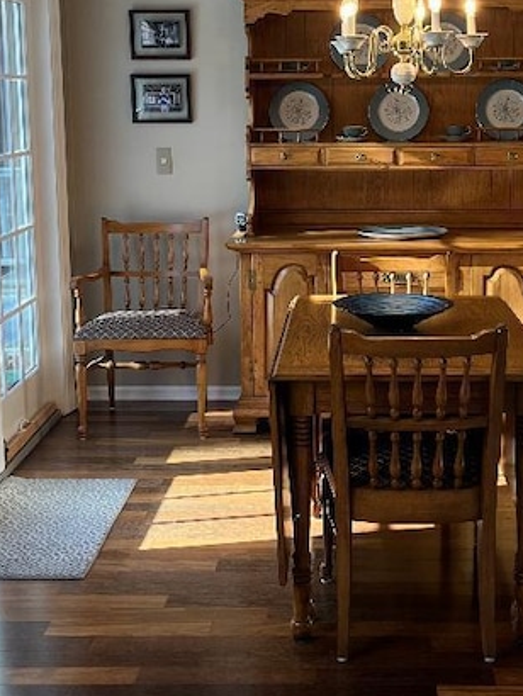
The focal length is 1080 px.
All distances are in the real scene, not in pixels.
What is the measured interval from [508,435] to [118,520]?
1503mm

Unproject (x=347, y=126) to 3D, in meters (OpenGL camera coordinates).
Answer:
(0.42, 1.09, -5.23)

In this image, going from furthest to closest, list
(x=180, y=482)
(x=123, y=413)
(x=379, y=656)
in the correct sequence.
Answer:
1. (x=123, y=413)
2. (x=180, y=482)
3. (x=379, y=656)

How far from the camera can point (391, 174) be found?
5.30 meters

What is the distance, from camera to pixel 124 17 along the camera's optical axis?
525 cm

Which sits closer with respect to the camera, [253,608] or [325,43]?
[253,608]

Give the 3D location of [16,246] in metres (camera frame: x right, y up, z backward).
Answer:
(-1.09, 0.45, -4.86)

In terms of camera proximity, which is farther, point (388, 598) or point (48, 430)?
point (48, 430)

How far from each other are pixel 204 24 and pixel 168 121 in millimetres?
507

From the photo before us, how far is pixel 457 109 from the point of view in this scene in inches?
205

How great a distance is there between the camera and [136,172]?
213 inches

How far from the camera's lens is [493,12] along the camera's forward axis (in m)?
5.09

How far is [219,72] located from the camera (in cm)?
527

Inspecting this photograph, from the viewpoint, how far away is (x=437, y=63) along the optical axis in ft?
11.7

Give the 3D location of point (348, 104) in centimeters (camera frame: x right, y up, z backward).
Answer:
(43, 121, -525)

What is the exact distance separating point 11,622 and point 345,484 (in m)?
1.13

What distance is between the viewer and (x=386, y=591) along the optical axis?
3.42 m

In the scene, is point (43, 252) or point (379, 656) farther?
point (43, 252)

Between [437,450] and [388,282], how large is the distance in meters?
1.99

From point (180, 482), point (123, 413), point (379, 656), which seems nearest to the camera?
point (379, 656)

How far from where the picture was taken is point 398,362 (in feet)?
9.24

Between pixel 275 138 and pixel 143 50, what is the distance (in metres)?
0.78

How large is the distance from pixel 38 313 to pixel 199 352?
852mm
